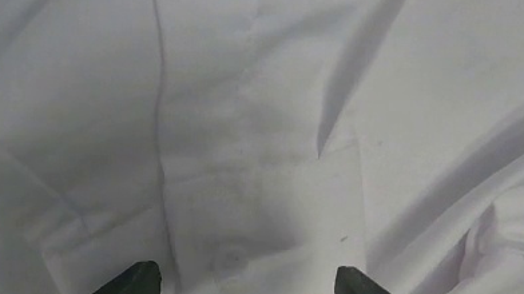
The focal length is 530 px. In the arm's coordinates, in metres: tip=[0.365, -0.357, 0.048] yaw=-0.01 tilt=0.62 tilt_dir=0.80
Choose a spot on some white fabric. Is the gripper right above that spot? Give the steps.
White fabric: at (255, 90)
Spot straight below the gripper: (213, 239)
Gap right in the image ≈ 0.015 m
Gap up in the image ≈ 0.046 m
Image right, in the arm's axes = (cos(yaw), sin(yaw)) = (cos(-0.01), sin(-0.01)) = (1.000, -0.010)
Image up, in the arm's axes = (-sin(yaw), cos(yaw)) = (0.010, 1.000)
Move = gap right · image right + gap up · image up = 0.015 · (1.000, -0.010) + 0.046 · (0.010, 1.000) = (0.015, 0.046) m
New position = tip + move = (0.365, -0.357) + (0.015, 0.046) = (0.380, -0.311) m
Length of the move = √(0.015² + 0.046²) = 0.048 m
Lined up (within 0.02 m)? 0.048 ≥ 0.02, so no
